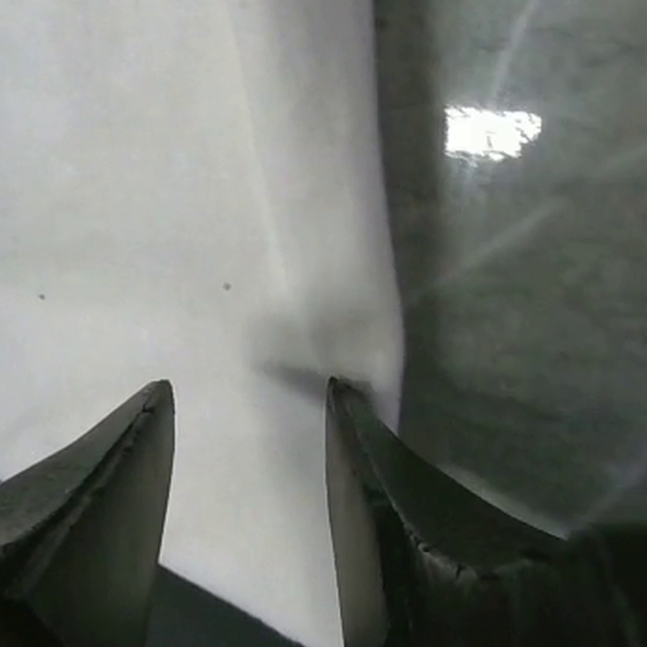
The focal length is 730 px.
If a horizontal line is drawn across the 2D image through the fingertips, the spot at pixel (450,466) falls below it.
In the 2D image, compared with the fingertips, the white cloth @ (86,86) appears higher.
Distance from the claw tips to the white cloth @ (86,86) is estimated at 0.074 m.
